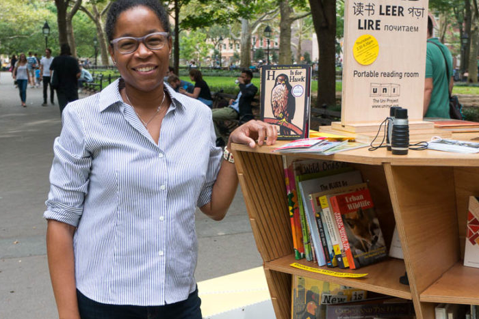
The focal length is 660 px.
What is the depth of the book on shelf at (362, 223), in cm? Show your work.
Edge pixels: (348, 191), (369, 265)
Physical size ≈ 35.7 cm
Apparent size = √((369 − 348)² + (265 − 191)²) = 77 px
Depth = focal length × physical size ÷ apparent size = 660 × 35.7 ÷ 77 = 306.0 cm
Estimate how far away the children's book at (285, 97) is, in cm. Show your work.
Edge pixels: (285, 65), (285, 139)
Physical size ≈ 33.5 cm
Apparent size = 139 − 65 = 74 px
Depth = focal length × physical size ÷ apparent size = 660 × 33.5 ÷ 74 = 298.8 cm
